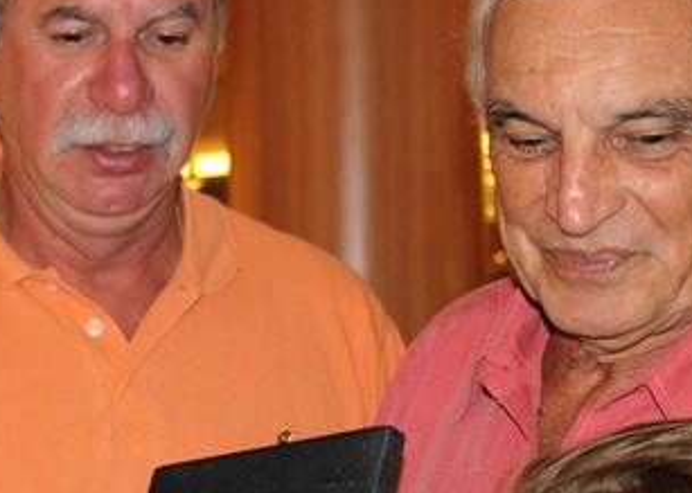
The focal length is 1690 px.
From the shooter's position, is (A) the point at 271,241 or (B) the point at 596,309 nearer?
(B) the point at 596,309

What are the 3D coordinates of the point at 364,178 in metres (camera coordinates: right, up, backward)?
(0.04, 0.14, -3.57)

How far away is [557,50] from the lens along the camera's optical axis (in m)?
1.51

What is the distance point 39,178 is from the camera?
1.93m

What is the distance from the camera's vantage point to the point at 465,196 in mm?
3663

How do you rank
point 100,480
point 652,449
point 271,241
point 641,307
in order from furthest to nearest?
1. point 271,241
2. point 100,480
3. point 641,307
4. point 652,449

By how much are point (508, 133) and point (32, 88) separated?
0.63 meters

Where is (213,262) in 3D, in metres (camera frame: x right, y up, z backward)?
(-0.16, -0.02, -2.04)

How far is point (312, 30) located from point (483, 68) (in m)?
2.01

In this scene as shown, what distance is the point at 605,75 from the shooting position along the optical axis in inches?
58.5

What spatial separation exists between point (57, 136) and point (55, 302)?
0.61 ft

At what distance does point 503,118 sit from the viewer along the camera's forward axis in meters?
1.56

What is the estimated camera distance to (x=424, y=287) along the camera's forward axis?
11.7 feet

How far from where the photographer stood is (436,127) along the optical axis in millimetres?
3623

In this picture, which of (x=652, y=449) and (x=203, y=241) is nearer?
(x=652, y=449)

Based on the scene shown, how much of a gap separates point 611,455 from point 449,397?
0.64 m

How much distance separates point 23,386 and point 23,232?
210 mm

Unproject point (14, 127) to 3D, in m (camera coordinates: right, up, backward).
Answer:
(-0.38, 0.14, -1.95)

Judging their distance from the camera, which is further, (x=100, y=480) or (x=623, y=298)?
(x=100, y=480)

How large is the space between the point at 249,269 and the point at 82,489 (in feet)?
1.30

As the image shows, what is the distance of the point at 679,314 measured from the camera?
1.54m

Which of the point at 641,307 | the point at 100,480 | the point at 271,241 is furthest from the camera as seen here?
the point at 271,241

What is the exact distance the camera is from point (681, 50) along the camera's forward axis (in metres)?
1.49
